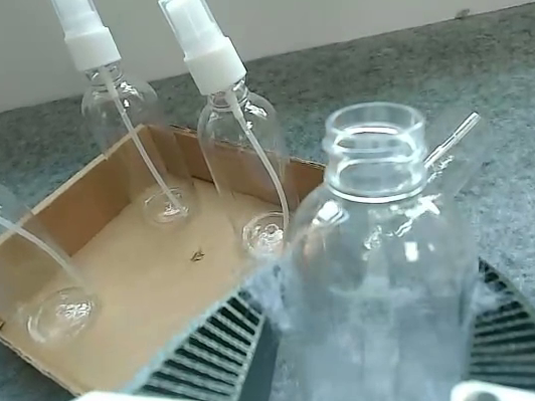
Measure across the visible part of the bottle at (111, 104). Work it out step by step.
True size ≈ 3.8 cm
Edges: (84, 117), (150, 87)
Size in pixels = √((150 − 84)² + (117 − 87)²) = 72 px
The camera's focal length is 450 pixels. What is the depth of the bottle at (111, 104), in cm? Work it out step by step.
Depth = focal length × true size ÷ size in pixels = 450 × 3.8 ÷ 72 = 23.8 cm
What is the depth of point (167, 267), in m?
0.271
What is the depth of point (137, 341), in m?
0.239
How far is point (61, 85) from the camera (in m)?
0.429
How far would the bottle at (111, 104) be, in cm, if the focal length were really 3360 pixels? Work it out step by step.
Depth = focal length × true size ÷ size in pixels = 3360 × 3.8 ÷ 72 = 177.3 cm
